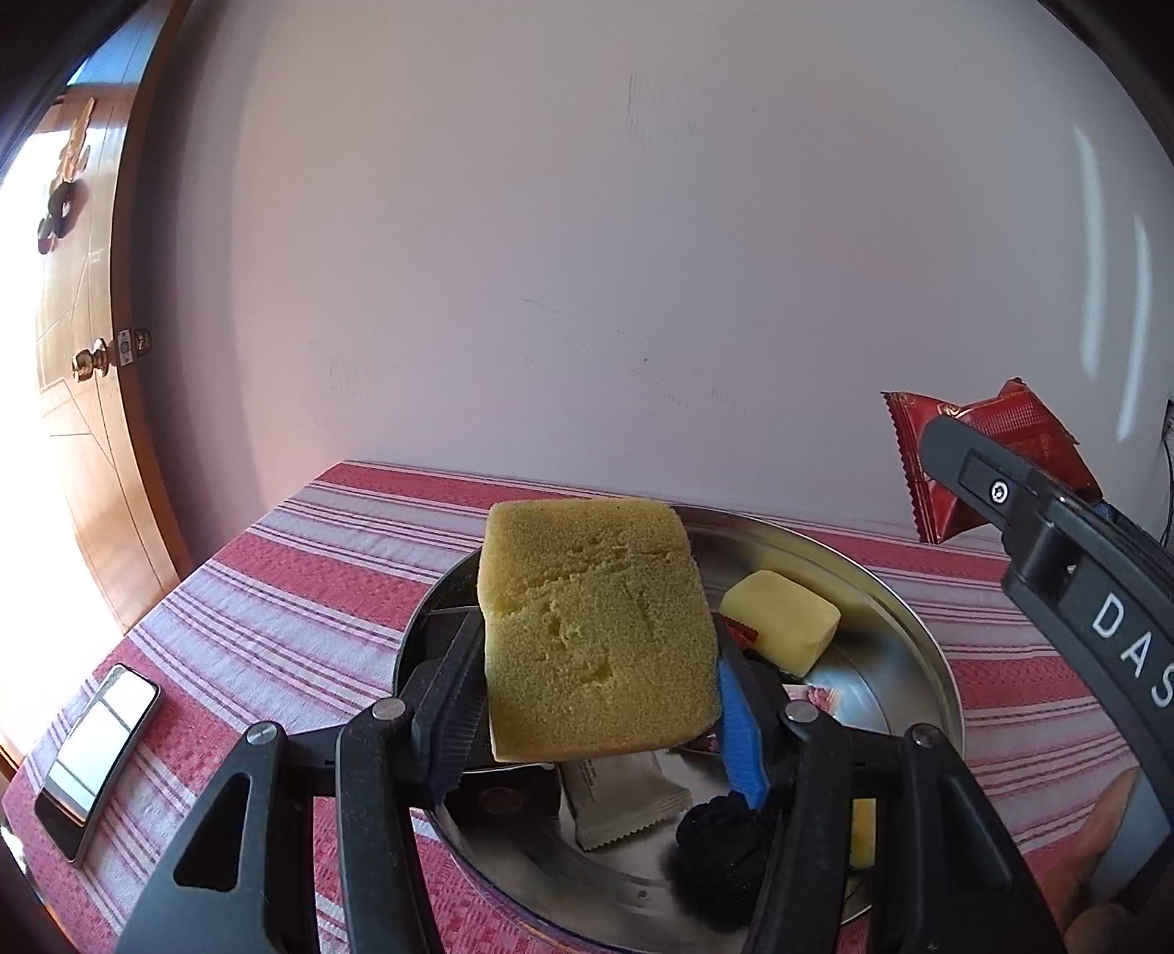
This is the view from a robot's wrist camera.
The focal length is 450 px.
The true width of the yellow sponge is 5 cm.
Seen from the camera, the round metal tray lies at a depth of 18 cm.
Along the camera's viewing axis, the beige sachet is 16 cm out.
